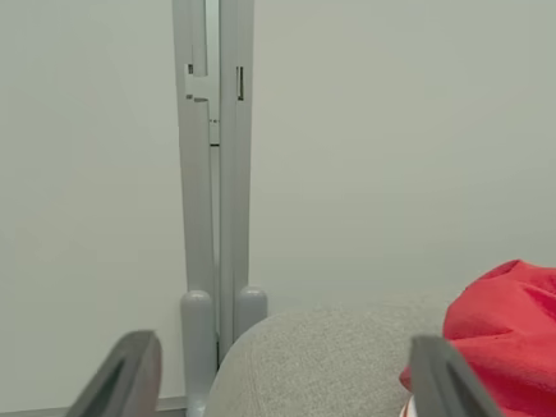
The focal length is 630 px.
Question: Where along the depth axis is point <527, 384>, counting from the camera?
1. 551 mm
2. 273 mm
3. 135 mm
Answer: 2

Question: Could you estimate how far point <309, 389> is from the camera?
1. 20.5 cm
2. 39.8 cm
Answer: 2

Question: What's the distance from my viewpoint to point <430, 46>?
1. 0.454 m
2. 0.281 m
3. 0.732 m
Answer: 3

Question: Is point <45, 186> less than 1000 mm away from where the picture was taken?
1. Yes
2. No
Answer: 1

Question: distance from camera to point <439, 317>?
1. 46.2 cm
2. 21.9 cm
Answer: 1

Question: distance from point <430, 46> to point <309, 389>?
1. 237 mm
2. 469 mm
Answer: 2

